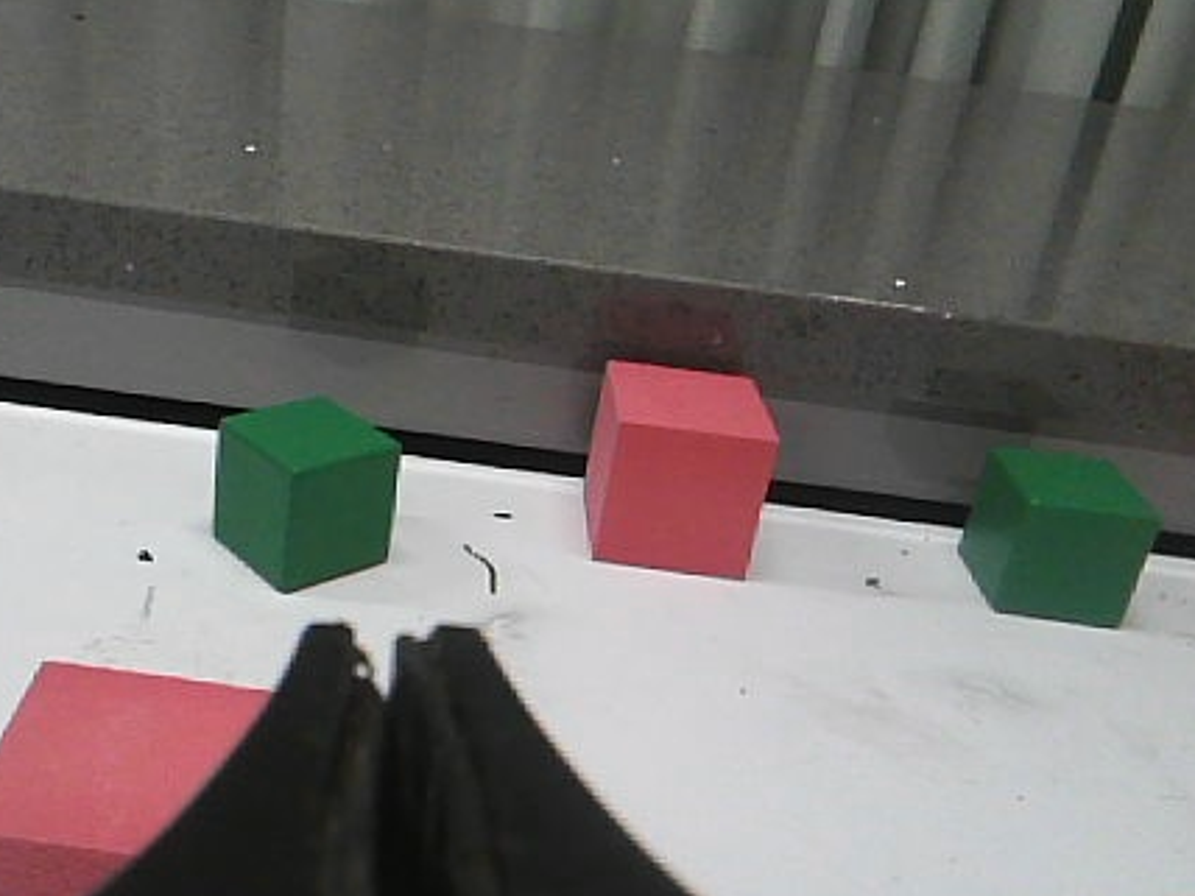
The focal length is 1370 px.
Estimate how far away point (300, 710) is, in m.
0.10
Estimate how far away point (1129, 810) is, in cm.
42.7
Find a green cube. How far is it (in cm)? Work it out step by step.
Location: (308, 495)
Edge pixels: (302, 588), (310, 401)
Size in the image = sqrt((310 - 302)^2 + (588 - 401)^2) = 187 px
Real size: about 6.8 cm
Distance = focal length * real size / size in the image = 1370 * 6.8 / 187 = 49.8 cm
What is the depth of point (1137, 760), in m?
0.45
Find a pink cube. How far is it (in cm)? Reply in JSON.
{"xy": [85, 794], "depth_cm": 28.9}
